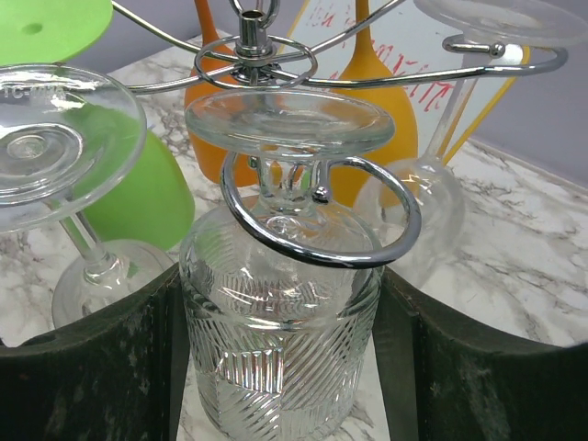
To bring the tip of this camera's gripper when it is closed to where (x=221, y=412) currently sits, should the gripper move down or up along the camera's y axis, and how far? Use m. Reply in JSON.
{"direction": "down", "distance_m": 0.046}

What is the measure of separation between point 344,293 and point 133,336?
2.26 inches

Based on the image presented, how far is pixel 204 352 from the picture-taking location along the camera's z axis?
0.114 meters

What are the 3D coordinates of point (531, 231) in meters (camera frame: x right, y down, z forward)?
(0.341, 0.011, 0.518)

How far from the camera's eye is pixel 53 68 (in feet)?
0.461

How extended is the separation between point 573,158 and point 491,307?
32.3 cm

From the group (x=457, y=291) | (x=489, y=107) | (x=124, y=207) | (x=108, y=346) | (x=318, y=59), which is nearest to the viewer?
(x=108, y=346)

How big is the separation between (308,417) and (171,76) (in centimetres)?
79.9

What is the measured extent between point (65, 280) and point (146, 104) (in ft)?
1.948

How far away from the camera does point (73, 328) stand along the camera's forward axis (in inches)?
3.16

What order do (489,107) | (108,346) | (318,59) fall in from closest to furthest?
(108,346) → (489,107) → (318,59)

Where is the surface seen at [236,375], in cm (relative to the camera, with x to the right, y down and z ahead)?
(-1.9, 4.7, 11.1)

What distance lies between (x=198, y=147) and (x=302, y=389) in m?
0.225

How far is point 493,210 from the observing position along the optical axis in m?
0.542

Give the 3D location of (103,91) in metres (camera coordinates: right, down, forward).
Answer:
(-0.079, -0.053, 0.145)

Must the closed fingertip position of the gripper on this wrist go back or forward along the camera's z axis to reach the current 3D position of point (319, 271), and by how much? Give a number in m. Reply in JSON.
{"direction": "back", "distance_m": 0.042}

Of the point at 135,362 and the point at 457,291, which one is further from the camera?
the point at 457,291

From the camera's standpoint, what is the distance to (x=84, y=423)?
67 millimetres

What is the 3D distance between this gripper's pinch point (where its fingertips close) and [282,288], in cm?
4.5

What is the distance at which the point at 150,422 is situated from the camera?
0.090 meters

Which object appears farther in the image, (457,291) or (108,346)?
(457,291)

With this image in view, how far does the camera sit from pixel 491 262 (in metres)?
0.482

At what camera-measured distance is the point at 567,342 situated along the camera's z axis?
16.27 inches

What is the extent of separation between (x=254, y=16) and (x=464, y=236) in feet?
1.475

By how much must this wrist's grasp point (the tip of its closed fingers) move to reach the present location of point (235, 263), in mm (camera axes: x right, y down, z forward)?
(-13, -7, -40)

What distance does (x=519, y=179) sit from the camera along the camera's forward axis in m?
0.587

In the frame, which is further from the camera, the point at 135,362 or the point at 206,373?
the point at 206,373
